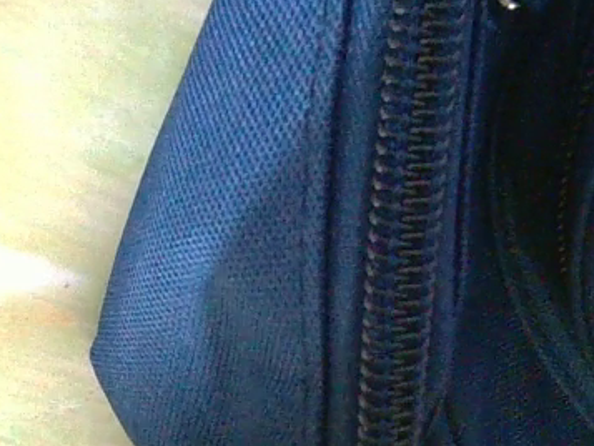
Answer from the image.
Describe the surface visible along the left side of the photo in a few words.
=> Pale yellowish surface with a bright glare
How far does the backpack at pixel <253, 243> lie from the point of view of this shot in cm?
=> Approx. 7.5 centimeters.
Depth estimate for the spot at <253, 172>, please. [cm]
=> Approx. 7.4 centimeters.
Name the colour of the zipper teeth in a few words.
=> Dark brownish black
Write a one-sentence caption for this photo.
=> A close-up of a zipper running along a dark blue woven fabric bag.
